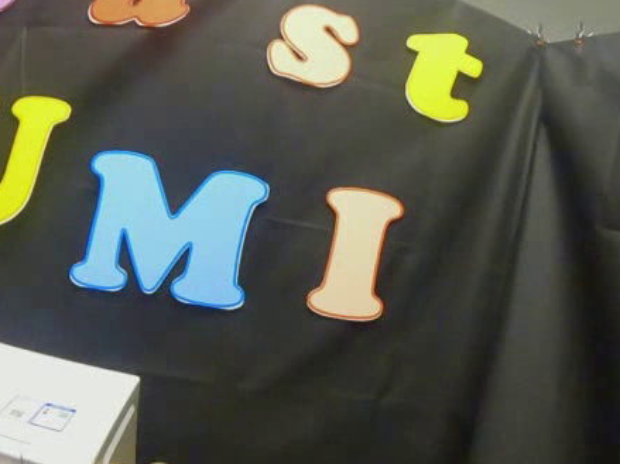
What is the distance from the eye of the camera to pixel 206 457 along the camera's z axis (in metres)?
0.811

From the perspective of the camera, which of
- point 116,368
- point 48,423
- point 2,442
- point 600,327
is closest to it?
point 2,442

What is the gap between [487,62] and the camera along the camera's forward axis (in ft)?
3.326

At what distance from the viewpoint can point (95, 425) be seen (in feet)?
1.471

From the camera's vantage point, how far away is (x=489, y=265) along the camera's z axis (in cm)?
94.8

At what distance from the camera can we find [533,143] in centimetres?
96.0

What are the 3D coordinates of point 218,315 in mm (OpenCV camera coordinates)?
(-179, 177, 844)

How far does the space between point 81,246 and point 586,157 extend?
996mm

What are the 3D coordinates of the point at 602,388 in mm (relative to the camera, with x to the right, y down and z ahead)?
(480, 274, 586)

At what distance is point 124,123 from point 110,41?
8.67 inches

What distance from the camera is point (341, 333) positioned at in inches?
35.28

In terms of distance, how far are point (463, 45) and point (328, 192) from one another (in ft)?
1.858

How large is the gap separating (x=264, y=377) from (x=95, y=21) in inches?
36.64

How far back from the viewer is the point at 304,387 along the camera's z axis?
87.1cm

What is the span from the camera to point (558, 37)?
107.5 cm

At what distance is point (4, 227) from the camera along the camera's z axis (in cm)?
75.3

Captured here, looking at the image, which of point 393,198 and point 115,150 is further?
point 393,198

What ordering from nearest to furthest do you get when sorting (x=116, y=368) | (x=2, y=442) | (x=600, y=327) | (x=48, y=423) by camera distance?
1. (x=2, y=442)
2. (x=48, y=423)
3. (x=600, y=327)
4. (x=116, y=368)

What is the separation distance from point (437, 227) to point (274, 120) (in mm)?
430

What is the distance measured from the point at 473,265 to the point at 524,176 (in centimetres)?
26.8

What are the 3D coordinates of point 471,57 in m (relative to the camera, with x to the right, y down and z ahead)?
(0.380, -0.511, 1.004)

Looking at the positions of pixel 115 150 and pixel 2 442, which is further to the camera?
pixel 115 150

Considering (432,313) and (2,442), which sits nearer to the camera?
(2,442)
